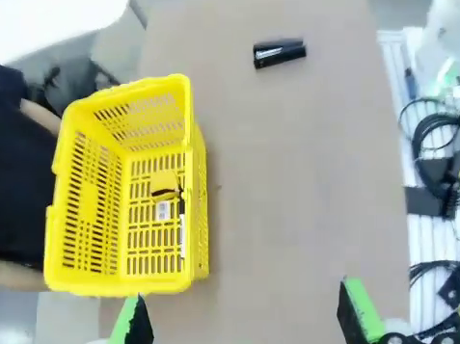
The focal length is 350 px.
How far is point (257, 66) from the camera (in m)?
0.740
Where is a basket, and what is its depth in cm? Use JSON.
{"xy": [130, 189], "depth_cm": 73.3}
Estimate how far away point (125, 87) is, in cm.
58.6
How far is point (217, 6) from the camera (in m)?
0.849
